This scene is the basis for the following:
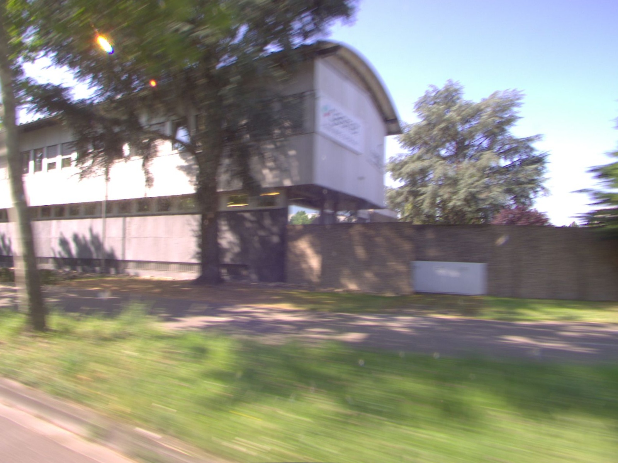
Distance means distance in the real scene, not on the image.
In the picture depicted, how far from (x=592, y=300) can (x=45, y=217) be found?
33.7 m

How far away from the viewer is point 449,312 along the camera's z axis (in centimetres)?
940

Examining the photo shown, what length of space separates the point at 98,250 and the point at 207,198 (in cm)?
1121

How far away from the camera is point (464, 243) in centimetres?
1344

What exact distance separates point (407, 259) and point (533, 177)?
29.2 meters

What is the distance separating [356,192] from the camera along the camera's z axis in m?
17.2

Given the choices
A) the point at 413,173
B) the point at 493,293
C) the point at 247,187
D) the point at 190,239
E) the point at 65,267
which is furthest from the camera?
the point at 413,173

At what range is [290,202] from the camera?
15.7 metres

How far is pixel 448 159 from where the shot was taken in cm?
4067

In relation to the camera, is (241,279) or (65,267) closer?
(241,279)

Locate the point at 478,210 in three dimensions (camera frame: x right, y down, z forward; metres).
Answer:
(17.11, -1.99, 39.02)

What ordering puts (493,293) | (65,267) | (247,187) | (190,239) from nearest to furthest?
(247,187) < (493,293) < (190,239) < (65,267)

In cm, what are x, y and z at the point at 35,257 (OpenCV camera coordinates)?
(-390, 35, 525)

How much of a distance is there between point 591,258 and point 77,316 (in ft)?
49.1

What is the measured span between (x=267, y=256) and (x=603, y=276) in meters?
11.6

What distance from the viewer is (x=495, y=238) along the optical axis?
13207mm

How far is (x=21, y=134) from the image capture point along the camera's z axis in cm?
532

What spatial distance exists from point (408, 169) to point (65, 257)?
28.9m

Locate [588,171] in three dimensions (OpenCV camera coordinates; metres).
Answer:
(8.49, -1.74, 11.93)

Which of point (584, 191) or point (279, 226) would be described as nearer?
point (584, 191)

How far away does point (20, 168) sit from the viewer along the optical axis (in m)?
5.21

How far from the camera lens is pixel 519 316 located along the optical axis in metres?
8.73

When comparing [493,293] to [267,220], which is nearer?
[493,293]
